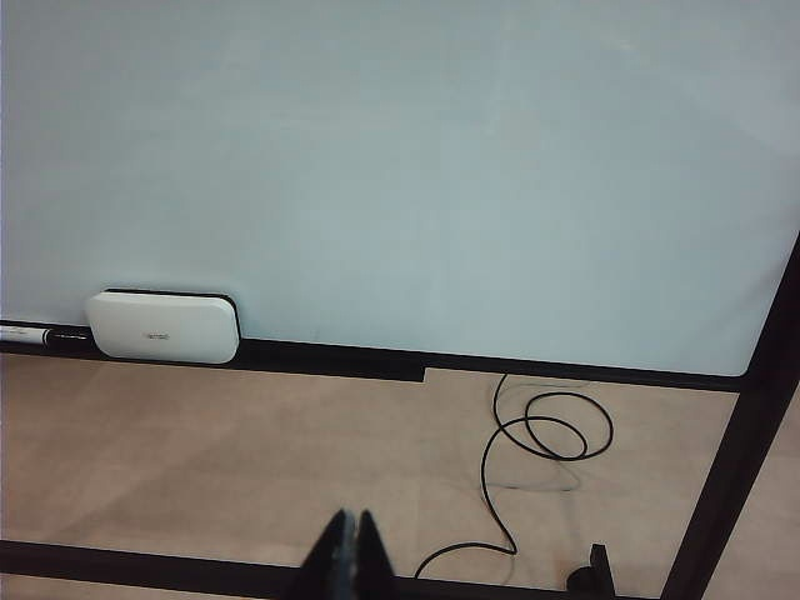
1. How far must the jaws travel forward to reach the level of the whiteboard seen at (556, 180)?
about 34.5cm
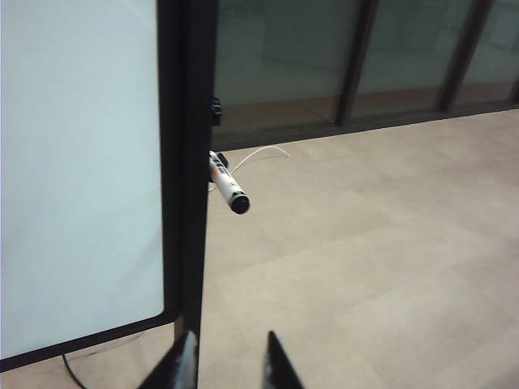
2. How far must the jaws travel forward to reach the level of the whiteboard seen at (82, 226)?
about 17.0cm
